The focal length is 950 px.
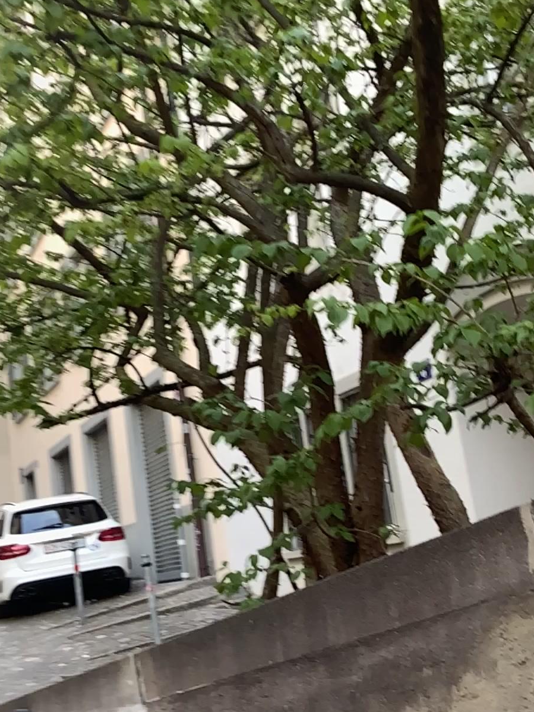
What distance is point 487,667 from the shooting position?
1734 millimetres

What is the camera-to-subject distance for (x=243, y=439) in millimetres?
2403

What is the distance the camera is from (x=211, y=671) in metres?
2.45

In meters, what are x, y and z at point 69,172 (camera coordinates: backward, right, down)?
(-2.59, -0.53, -0.49)

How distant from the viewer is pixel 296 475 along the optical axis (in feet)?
7.12

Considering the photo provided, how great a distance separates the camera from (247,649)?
2335mm

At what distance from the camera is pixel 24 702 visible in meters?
3.38

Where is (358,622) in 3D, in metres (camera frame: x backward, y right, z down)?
(-2.02, 0.20, 0.57)

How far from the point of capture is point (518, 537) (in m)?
1.69

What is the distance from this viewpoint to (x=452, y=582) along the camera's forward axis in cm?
181

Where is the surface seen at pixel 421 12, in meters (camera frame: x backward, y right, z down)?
(-2.05, 0.33, -0.73)

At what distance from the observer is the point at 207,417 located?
8.01 ft
